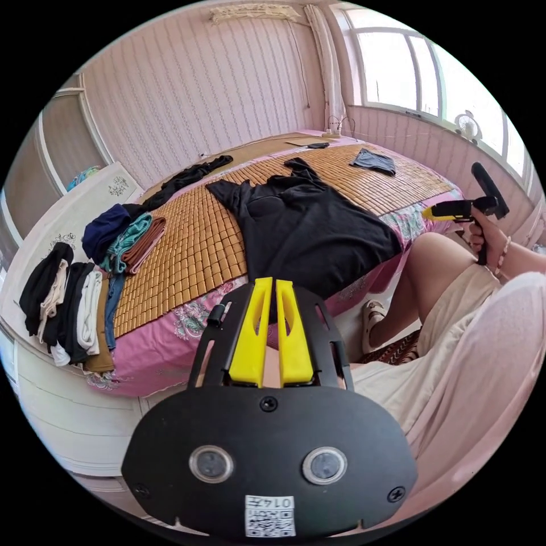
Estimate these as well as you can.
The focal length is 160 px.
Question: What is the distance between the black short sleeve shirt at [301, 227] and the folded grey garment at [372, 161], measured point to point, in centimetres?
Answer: Roughly 87.9 cm.

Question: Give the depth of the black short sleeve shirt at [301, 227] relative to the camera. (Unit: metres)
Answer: Roughly 0.491 m.

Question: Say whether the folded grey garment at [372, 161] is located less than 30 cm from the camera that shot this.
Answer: No.

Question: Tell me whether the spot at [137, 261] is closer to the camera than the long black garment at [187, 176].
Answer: Yes.

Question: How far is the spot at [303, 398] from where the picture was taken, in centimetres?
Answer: Roughly 4.8 cm.

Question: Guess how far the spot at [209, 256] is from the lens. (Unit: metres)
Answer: Roughly 0.512 m.

